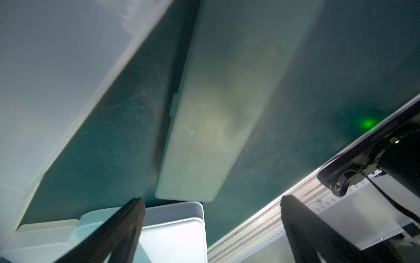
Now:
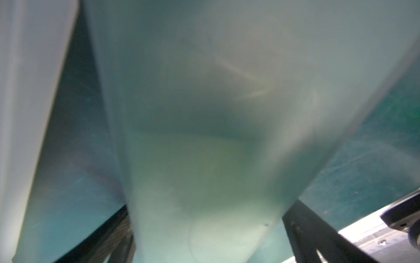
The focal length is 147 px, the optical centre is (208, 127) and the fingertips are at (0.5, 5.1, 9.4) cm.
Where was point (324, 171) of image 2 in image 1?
[281, 122]
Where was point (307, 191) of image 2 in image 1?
[270, 138]
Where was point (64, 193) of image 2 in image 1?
[119, 107]
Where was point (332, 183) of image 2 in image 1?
[285, 135]
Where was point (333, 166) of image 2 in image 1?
[287, 119]
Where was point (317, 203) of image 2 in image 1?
[275, 153]
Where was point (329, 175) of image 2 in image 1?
[283, 127]
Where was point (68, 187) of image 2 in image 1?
[124, 102]
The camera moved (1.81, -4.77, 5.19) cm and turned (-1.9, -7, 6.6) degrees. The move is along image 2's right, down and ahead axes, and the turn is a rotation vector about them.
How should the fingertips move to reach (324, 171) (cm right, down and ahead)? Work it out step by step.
Match in image 1: (281, 122)
Lens distortion: small
With the camera's turn undone = (281, 122) rotated by (1.9, 7, -6.6) degrees = (304, 106)
Parallax in y = 106 − 171 = -65 px
Pixels from centre = 106 − 127 = -21 px
Depth = (focal length × move down − pixels from centre × move ahead) ÷ parallax = (147 × (-4.77) − (-21) × 5.19) ÷ (-65) = (-701.19 − (-108.99)) ÷ (-65) = -592.2 ÷ (-65) = 9.1 cm
Right of the camera ≈ 7.1 cm
Down from the camera ≈ 2.5 cm
Offset = (right, down, depth) − fingertips = (7.1, 2.5, 9.1) − (0.5, 5.1, 9.4) = (6.6, -2.6, -0.3) cm
Would the fingertips close on that exact spot? no
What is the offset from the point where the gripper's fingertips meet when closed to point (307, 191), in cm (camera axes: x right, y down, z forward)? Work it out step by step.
Match in image 1: (270, 138)
Lens distortion: small
With the camera's turn undone = (270, 138) rotated by (1.9, 7, -6.6) degrees = (293, 125)
Parallax in y = 125 − 191 = -66 px
Pixels from centre = 125 − 127 = -2 px
Depth = (focal length × move down − pixels from centre × move ahead) ÷ parallax = (147 × (-4.77) − (-2) × 5.19) ÷ (-66) = (-701.19 − (-10.38)) ÷ (-66) = -690.81 ÷ (-66) = 10.5 cm
Right of the camera ≈ 7.1 cm
Down from the camera ≈ 4.3 cm
Offset = (right, down, depth) − fingertips = (7.1, 4.3, 10.5) − (0.5, 5.1, 9.4) = (6.6, -0.8, 1.1) cm
Would the fingertips close on that exact spot? no
